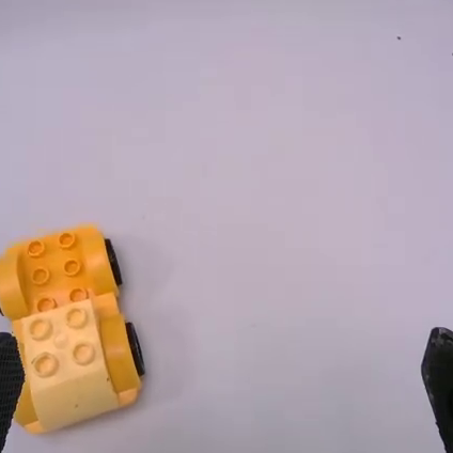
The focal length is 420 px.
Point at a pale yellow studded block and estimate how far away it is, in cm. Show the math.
Location: (66, 360)
Edge pixels: (51, 310), (80, 420)
Span in the image = √((80 - 51)² + (420 - 310)²) = 114 px
Physical span ≈ 4.9 cm
Distance from the camera = focal length · physical span / span in the image = 420 · 4.9 / 114 = 18.1 cm
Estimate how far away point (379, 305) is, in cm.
24.3
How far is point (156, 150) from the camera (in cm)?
28.2
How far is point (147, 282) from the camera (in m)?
0.238
